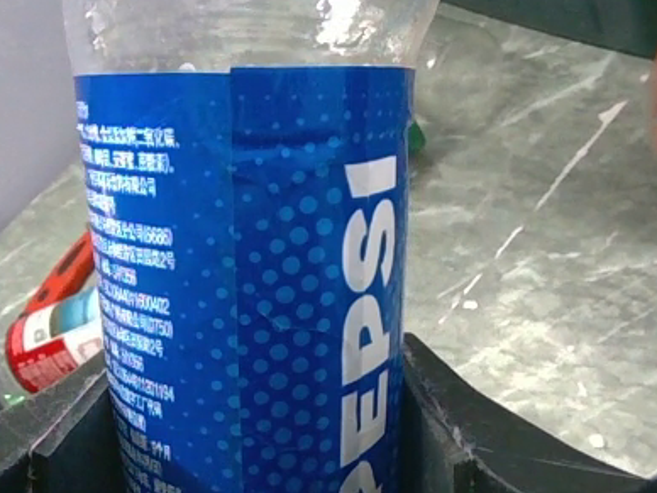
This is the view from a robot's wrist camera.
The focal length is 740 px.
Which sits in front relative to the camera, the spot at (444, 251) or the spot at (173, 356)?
The spot at (173, 356)

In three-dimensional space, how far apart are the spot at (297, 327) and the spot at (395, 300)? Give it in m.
Approx. 0.018 meters

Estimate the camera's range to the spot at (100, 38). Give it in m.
Approx. 0.091 meters

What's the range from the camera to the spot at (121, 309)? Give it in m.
Approx. 0.096 meters

